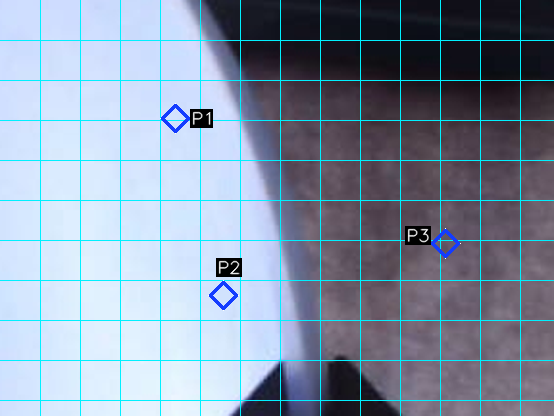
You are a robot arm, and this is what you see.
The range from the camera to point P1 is 130 mm.
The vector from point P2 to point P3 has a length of 75 mm.
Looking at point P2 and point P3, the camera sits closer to point P2.
